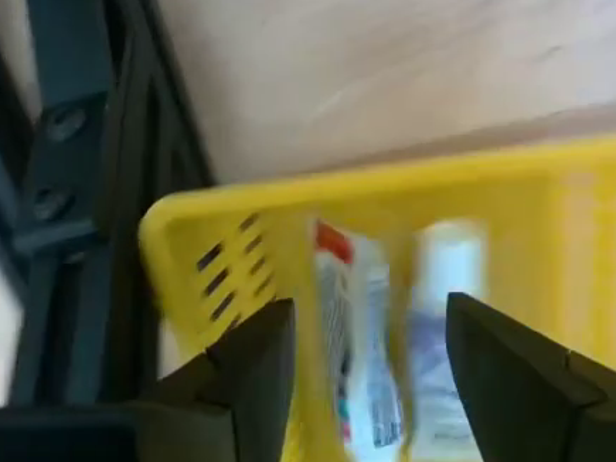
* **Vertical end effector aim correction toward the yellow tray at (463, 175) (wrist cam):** up
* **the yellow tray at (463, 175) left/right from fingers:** 0.020 m right
